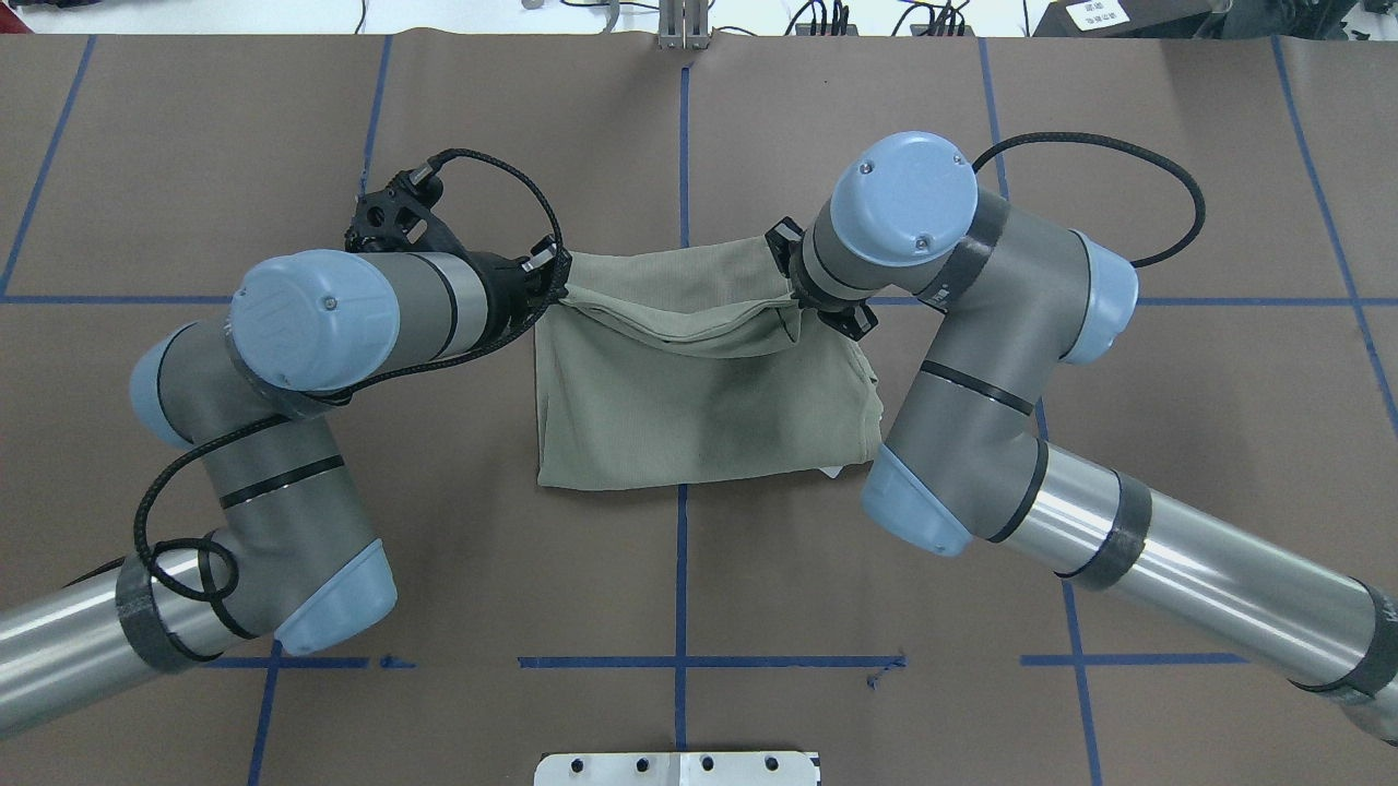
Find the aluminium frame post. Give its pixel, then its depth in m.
(683, 24), 0.992 m
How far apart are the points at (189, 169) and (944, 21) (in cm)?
104.8
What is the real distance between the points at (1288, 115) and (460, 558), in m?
1.18
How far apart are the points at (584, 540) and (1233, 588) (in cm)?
55.8
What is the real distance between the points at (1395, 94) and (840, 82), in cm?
74.4
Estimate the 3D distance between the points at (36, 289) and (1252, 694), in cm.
139.2
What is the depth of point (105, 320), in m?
0.89
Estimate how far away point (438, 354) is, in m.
0.50
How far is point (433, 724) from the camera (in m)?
0.73
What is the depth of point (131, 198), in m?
0.94
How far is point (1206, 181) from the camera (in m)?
0.97
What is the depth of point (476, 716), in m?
0.74
